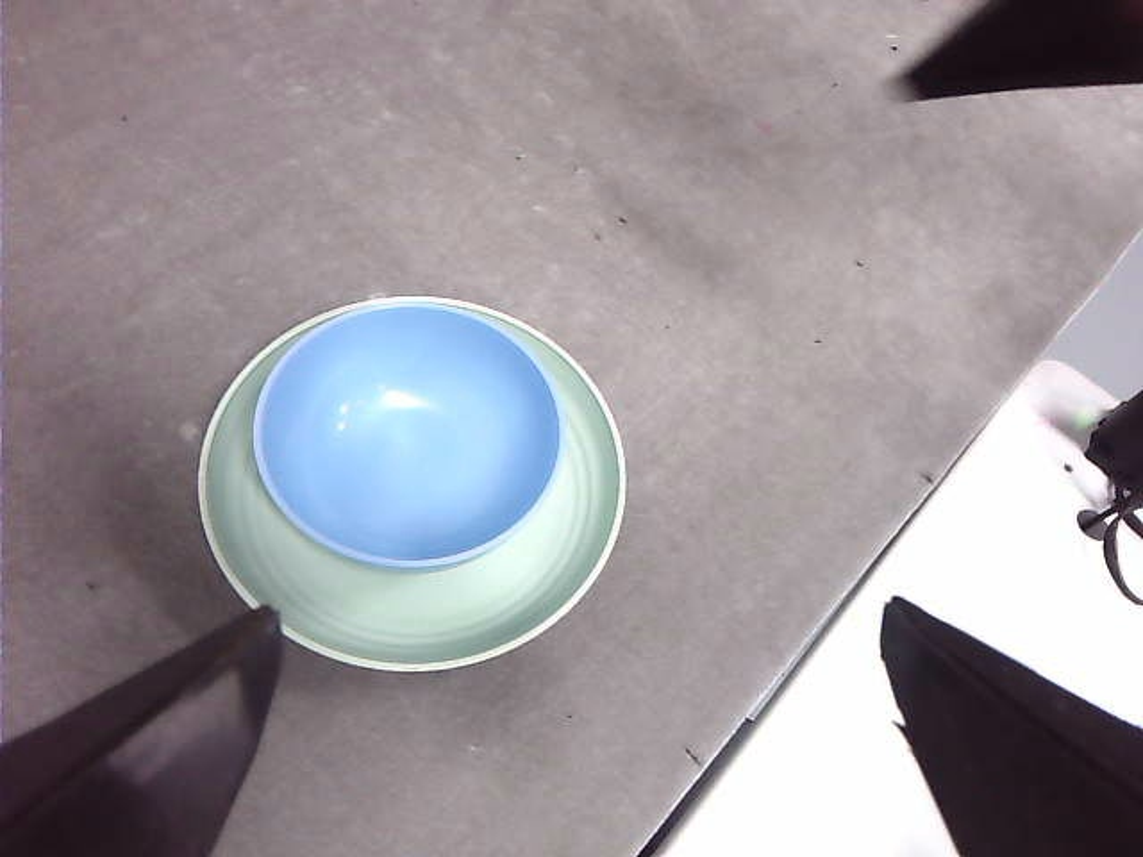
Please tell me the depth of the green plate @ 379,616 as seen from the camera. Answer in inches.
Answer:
14.6 in
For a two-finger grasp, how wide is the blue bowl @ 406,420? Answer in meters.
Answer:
0.136 m
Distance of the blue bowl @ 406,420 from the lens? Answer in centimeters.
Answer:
41.1 cm
